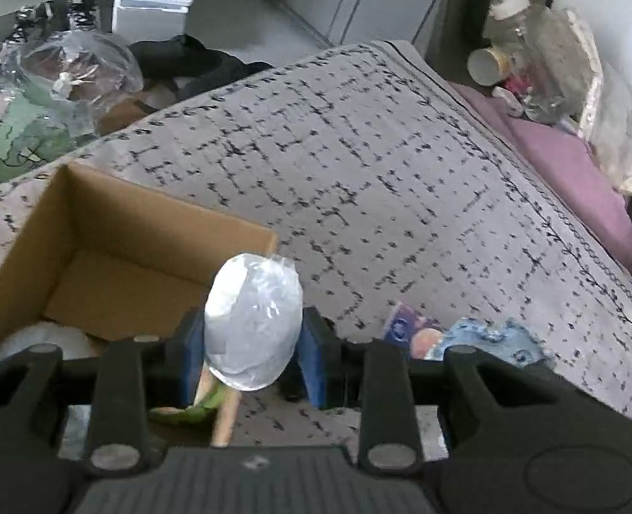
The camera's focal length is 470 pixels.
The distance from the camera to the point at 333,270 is 41.0cm.
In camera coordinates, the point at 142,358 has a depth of 9.2cm.
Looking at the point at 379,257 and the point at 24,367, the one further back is the point at 379,257.
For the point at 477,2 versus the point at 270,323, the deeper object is the point at 477,2.
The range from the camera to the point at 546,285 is 47.5cm.
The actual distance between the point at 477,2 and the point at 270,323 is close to 69.0cm.
